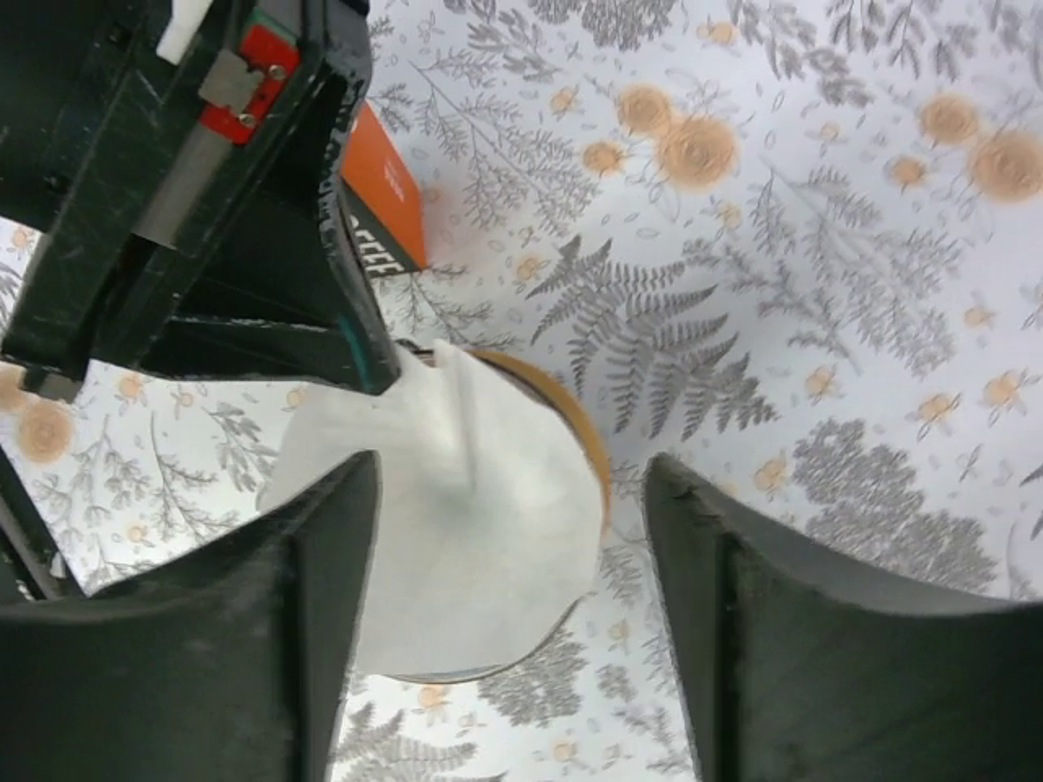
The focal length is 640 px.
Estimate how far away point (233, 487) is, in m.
0.39
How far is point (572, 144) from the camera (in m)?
0.39
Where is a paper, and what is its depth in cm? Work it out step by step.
Pixel: (483, 557)
Endpoints: (372, 398), (526, 654)
Apparent size = √((526 - 372)² + (654 - 398)²) = 299 px
Actual size ≈ 9.7 cm
Distance = focal length · actual size / apparent size = 640 · 9.7 / 299 = 20.8 cm
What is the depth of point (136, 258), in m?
0.14
